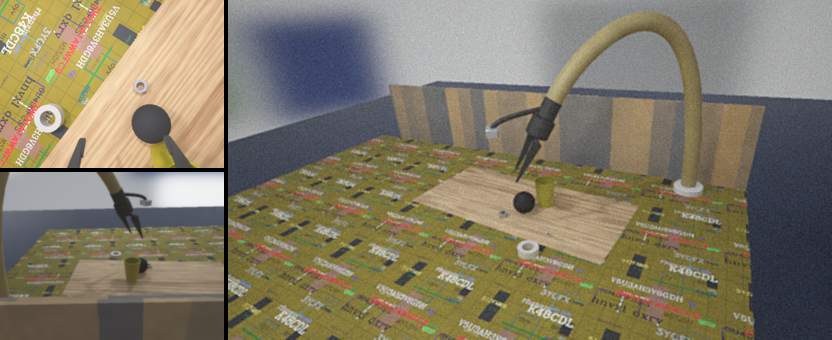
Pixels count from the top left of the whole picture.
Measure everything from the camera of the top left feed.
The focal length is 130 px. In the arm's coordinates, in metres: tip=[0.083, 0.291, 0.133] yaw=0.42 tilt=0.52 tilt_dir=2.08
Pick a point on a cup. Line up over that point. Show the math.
Cup: pixel (163, 156)
Where the gripper would land: (120, 109)
Error right in the image ≈ 0.067 m
Error up in the image ≈ -0.066 m
Image right, in the arm's axes = (cos(yaw), sin(yaw)) = (cos(0.42), sin(0.42)) = (0.913, 0.408)
Image up, in the arm's axes = (-sin(yaw), cos(yaw)) = (-0.408, 0.913)
Move = error right × image right + error up × image up = 0.067 × (0.913, 0.408) + (-0.066) × (-0.408, 0.913) = (0.088, -0.033) m
Target = tip + move = (0.083, 0.291) + (0.088, -0.033) = (0.171, 0.258) m
Distance to move = √(0.088² + (-0.033)²) = 0.094 m
Lined up before moving (within 0.02 m)? 0.094 ≥ 0.02, so no
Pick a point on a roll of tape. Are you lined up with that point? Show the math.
Roll of tape: pixel (42, 120)
Where the gripper would land: (120, 109)
Error right in the image ≈ -0.161 m
Error up in the image ≈ -0.020 m
Image right, in the arm's axes = (cos(yaw), sin(yaw)) = (cos(0.42), sin(0.42)) = (0.913, 0.408)
Image up, in the arm's axes = (-sin(yaw), cos(yaw)) = (-0.408, 0.913)
Move = error right × image right + error up × image up = -0.161 × (0.913, 0.408) + (-0.020) × (-0.408, 0.913) = (-0.139, -0.084) m
Target = tip + move = (0.083, 0.291) + (-0.139, -0.084) = (-0.056, 0.207) m
Distance to move = √((-0.139)² + (-0.084)²) = 0.162 m
Lined up (within 0.02 m)? 0.162 ≥ 0.02, so no
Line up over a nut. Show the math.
Nut: pixel (144, 84)
Where the gripper would land: (120, 109)
Error right in the image ≈ 0.049 m
Error up in the image ≈ 0.050 m
Image right, in the arm's axes = (cos(yaw), sin(yaw)) = (cos(0.42), sin(0.42)) = (0.913, 0.408)
Image up, in the arm's axes = (-sin(yaw), cos(yaw)) = (-0.408, 0.913)
Move = error right × image right + error up × image up = 0.049 × (0.913, 0.408) + 0.050 × (-0.408, 0.913) = (0.024, 0.066) m
Target = tip + move = (0.083, 0.291) + (0.024, 0.066) = (0.107, 0.357) m
Distance to move = √(0.024² + 0.066²) = 0.070 m
Lined up before moving (within 0.02 m)? 0.070 ≥ 0.02, so no
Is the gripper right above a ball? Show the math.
Ball: pixel (151, 123)
Where the gripper would land: (120, 109)
Error right in the image ≈ 0.047 m
Error up in the image ≈ -0.011 m
Image right, in the arm's axes = (cos(yaw), sin(yaw)) = (cos(0.42), sin(0.42)) = (0.913, 0.408)
Image up, in the arm's axes = (-sin(yaw), cos(yaw)) = (-0.408, 0.913)
Move = error right × image right + error up × image up = 0.047 × (0.913, 0.408) + (-0.011) × (-0.408, 0.913) = (0.047, 0.009) m
Target = tip + move = (0.083, 0.291) + (0.047, 0.009) = (0.130, 0.300) m
Distance to move = √(0.047² + 0.009²) = 0.048 m
Lined up (within 0.02 m)? 0.048 ≥ 0.02, so no
